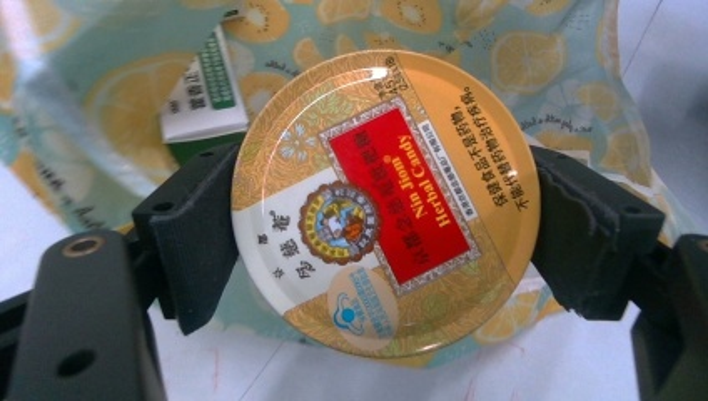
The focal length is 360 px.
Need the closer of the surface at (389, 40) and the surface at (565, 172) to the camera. The surface at (565, 172).
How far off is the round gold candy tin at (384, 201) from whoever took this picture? 82 millimetres.
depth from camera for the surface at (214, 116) 124 millimetres.
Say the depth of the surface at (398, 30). 261 millimetres.
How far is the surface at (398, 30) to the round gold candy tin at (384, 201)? 218 millimetres.
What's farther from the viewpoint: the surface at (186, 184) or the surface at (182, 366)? The surface at (182, 366).
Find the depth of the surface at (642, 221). 65 millimetres.
